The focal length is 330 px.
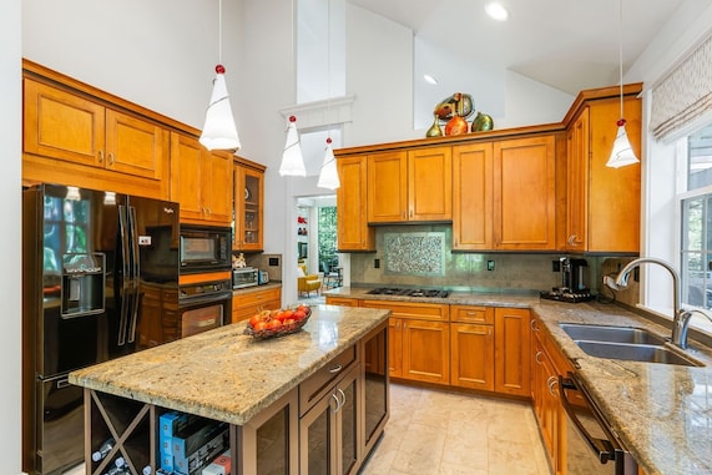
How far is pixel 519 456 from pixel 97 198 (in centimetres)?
318

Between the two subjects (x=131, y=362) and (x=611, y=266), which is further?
(x=611, y=266)

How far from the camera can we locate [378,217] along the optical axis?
357 cm

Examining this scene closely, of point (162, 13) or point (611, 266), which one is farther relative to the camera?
point (162, 13)

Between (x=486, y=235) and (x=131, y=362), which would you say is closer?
(x=131, y=362)

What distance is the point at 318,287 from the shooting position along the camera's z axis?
8.34 metres

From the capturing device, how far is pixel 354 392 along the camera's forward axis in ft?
5.98

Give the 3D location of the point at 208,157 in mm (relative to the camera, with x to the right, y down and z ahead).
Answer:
(-1562, -841, 3545)

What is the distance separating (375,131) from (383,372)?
2.77 m

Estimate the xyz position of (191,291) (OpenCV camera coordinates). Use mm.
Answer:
(-1574, 518, 3152)

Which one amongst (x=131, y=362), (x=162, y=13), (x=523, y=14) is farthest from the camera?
(x=162, y=13)

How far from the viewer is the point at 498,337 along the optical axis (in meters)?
2.84

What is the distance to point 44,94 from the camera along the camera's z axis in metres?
2.11

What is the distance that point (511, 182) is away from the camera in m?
3.10

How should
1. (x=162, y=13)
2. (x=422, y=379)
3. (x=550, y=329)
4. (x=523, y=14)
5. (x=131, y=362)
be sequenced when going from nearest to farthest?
1. (x=131, y=362)
2. (x=550, y=329)
3. (x=523, y=14)
4. (x=422, y=379)
5. (x=162, y=13)

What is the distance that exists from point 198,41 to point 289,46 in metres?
1.15

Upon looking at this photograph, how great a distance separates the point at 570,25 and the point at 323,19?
12.0 ft

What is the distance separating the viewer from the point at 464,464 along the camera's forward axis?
2049mm

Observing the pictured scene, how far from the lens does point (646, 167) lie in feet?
7.51

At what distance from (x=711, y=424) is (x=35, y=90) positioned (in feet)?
11.4

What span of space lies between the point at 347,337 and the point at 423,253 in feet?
7.28

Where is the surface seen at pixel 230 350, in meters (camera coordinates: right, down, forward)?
(-0.56, 0.51, 1.47)

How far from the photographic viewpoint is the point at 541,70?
3090mm
